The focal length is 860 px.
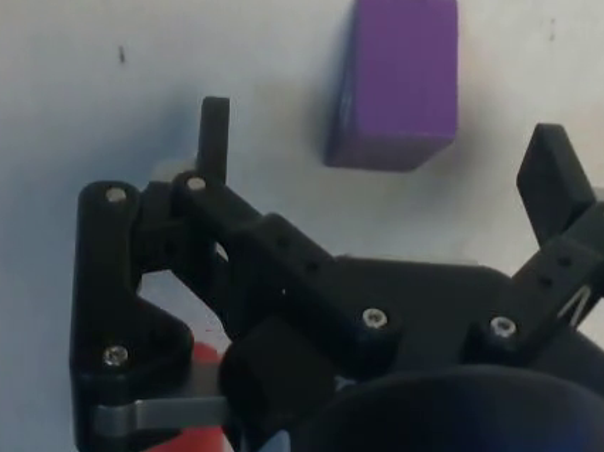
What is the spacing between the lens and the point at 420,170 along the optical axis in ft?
0.930

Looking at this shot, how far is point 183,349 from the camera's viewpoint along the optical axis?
5.85 inches

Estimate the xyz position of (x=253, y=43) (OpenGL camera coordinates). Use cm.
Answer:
(-1.4, 5.3, -25.1)

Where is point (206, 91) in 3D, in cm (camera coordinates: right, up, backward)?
(-2.9, 4.0, -25.8)

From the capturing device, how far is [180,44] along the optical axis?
9.79 inches

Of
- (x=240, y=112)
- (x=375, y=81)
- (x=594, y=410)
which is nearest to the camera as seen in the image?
(x=594, y=410)

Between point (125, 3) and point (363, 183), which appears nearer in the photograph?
point (125, 3)

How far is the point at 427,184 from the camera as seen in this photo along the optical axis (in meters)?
0.287

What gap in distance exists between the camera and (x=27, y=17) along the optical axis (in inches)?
9.43

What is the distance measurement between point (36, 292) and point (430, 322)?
191mm

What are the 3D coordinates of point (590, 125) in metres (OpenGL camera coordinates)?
(0.090, 0.032, -0.280)

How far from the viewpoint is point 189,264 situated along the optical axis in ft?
0.601

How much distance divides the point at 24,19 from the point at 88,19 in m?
0.018

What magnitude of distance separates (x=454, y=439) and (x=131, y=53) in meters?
0.172

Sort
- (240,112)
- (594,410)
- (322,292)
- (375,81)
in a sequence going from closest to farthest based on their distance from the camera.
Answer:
(594,410), (322,292), (375,81), (240,112)

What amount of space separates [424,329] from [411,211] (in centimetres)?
15.4

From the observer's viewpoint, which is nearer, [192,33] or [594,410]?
[594,410]

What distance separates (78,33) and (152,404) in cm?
13.7

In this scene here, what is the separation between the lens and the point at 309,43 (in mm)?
253

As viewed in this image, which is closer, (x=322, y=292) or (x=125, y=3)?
(x=322, y=292)

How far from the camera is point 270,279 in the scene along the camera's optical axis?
0.153m

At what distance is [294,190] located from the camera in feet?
0.926

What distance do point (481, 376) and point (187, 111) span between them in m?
0.162
